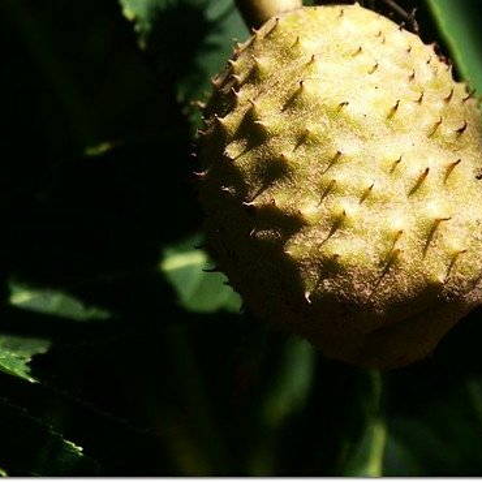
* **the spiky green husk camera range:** 28cm
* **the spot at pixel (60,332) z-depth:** 33cm
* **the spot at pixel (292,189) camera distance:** 28cm
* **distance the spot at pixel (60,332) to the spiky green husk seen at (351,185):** 7cm
